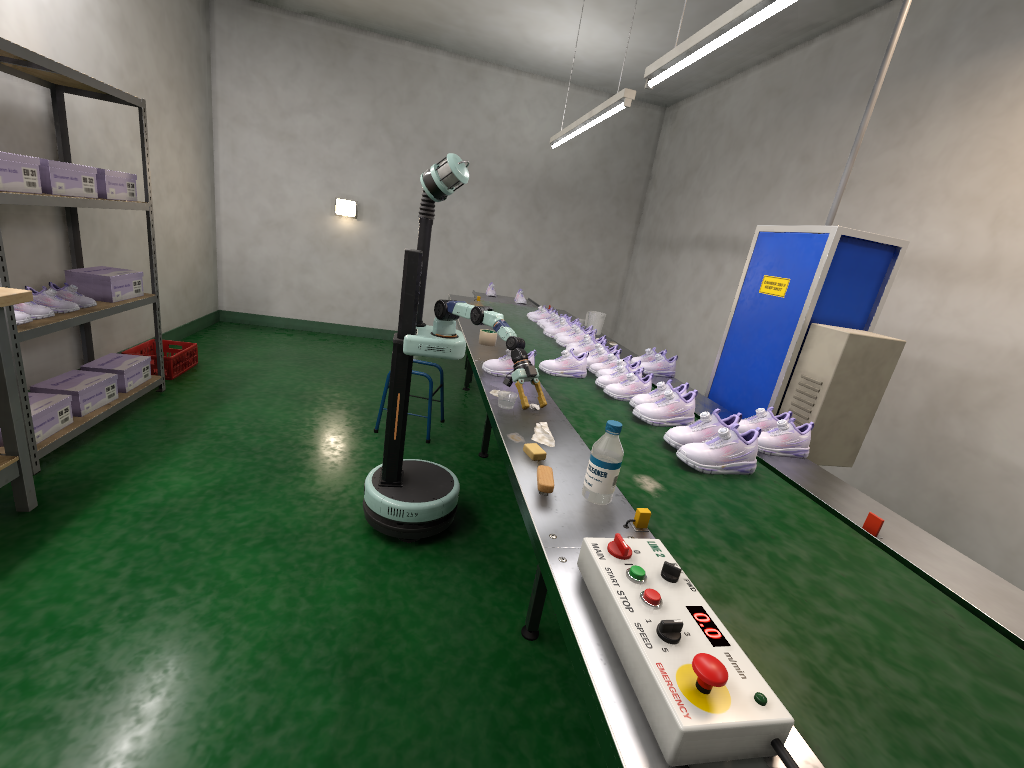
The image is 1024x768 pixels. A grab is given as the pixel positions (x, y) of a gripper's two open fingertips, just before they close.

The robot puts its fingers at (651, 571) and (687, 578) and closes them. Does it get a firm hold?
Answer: Yes

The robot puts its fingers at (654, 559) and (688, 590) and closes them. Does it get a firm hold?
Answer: Yes

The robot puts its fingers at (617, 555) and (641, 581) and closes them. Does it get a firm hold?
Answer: No

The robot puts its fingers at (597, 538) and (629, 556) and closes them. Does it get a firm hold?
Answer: No

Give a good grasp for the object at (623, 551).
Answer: [[606, 539], [630, 562]]

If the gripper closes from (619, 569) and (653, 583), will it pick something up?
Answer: Yes

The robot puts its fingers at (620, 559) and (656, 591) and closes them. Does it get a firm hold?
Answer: No

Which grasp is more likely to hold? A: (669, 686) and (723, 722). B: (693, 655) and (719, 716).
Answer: B

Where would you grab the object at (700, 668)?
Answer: [[679, 667], [730, 700]]

